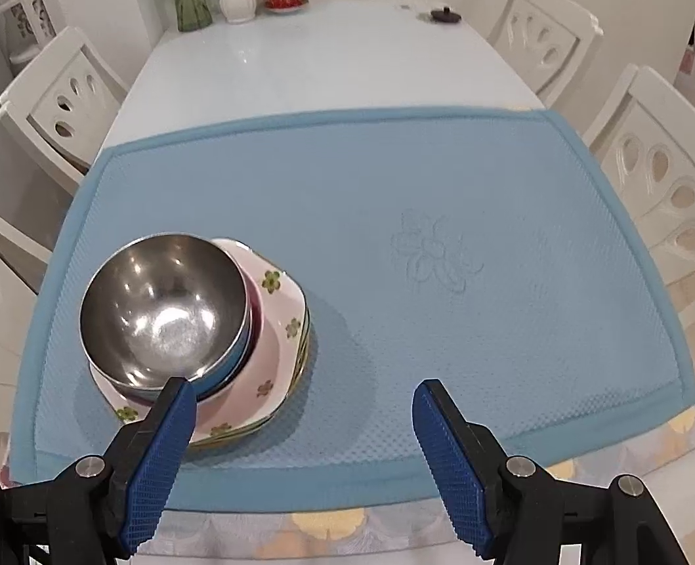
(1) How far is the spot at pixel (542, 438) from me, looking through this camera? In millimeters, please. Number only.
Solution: 306
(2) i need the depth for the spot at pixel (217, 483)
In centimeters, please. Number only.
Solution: 28.2
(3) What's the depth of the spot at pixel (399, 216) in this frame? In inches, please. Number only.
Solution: 17.3
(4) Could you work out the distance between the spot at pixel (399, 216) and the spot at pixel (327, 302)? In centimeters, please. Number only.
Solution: 13.3
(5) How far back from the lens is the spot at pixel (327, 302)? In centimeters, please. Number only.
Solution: 37.9
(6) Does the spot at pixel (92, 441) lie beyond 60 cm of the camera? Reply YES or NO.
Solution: NO.
